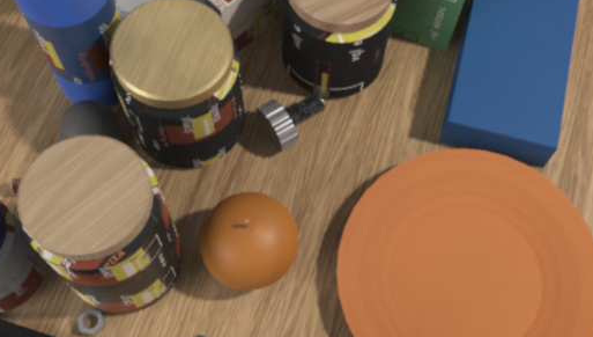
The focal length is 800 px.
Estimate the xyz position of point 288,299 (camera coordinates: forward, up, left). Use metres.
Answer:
(0.580, -0.094, 0.006)

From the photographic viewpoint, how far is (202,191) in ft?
2.006

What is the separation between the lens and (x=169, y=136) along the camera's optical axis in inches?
22.07

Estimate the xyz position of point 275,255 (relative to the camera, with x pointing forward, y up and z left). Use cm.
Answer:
(53.7, -5.8, 1.4)

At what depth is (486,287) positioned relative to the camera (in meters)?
0.580

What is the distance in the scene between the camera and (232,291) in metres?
0.582

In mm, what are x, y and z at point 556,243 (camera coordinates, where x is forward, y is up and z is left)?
(587, -56, -194)

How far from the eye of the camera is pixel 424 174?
60.2 cm

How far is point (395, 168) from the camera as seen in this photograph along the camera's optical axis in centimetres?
59.9

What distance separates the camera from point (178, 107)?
0.528m

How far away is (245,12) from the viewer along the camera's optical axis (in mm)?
618

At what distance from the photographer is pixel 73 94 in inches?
24.46

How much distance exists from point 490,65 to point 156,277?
11.65 inches
